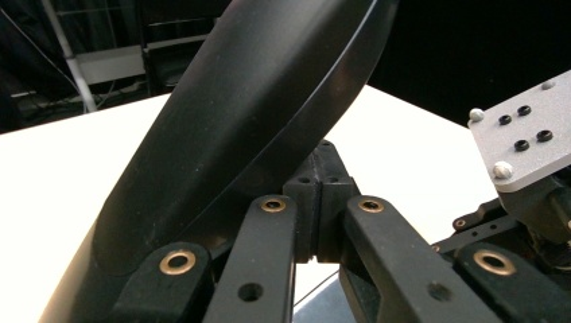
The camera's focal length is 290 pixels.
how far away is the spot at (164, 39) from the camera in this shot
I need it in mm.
1538 mm
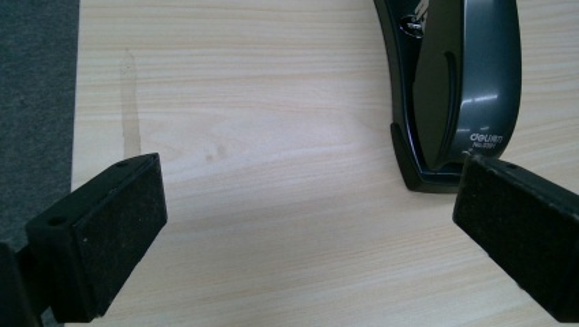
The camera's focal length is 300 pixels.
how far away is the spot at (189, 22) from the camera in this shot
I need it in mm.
218 mm
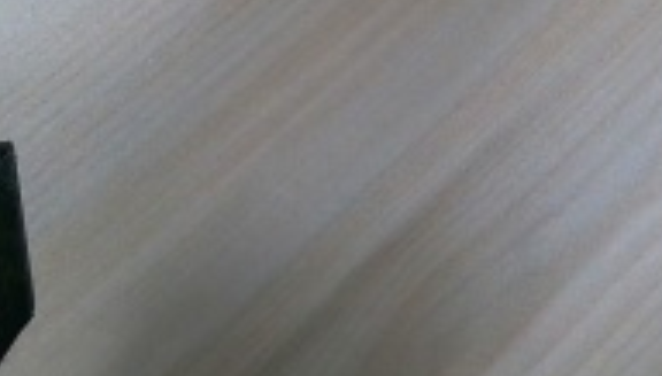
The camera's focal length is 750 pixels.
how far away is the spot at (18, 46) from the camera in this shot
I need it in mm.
132 mm
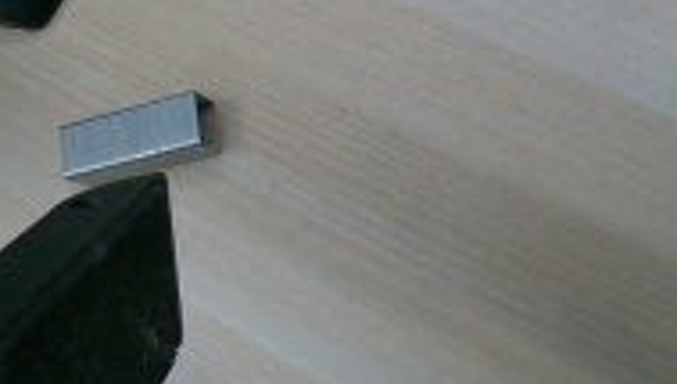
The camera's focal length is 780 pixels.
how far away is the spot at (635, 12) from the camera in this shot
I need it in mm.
155 mm
